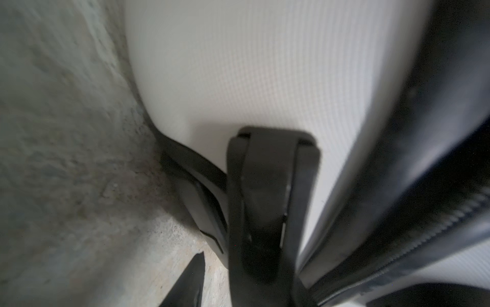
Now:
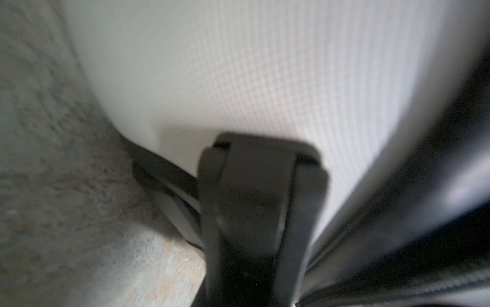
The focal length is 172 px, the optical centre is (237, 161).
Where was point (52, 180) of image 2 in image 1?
[138, 166]
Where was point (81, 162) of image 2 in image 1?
[152, 155]
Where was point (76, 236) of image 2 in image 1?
[146, 206]
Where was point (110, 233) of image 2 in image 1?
[163, 208]
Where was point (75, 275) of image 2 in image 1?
[144, 234]
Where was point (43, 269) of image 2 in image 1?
[130, 224]
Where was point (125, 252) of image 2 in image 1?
[170, 225]
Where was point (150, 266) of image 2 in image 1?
[184, 240]
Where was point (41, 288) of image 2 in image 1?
[128, 238]
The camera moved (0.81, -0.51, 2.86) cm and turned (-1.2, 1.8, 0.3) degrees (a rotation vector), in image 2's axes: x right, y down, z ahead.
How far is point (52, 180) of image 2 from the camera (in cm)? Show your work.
Same point in image 1: (138, 166)
Lens distortion: small
With the camera's turn undone = (138, 166) rotated by (1.2, -1.8, -0.3) degrees = (131, 163)
Parallax in x = 131 - 52 = 79 px
Pixels from centre = 131 - 237 = -106 px
Depth = (focal length * move right - pixels from centre * move ahead) / parallax = (172 * 0.81 - (-106) * 2.86) / 79 = (139.32 - (-303.16)) / 79 = 442.48 / 79 = 5.6 cm
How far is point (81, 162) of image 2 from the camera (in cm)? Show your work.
Same point in image 1: (152, 155)
Lens distortion: small
With the camera's turn undone = (152, 155) rotated by (1.2, -1.8, -0.3) degrees = (145, 152)
Parallax in x = 145 - 81 = 64 px
Pixels from centre = 145 - 237 = -92 px
Depth = (focal length * move right - pixels from centre * move ahead) / parallax = (172 * 0.81 - (-92) * 2.86) / 64 = (139.32 - (-263.12)) / 64 = 402.44 / 64 = 6.3 cm
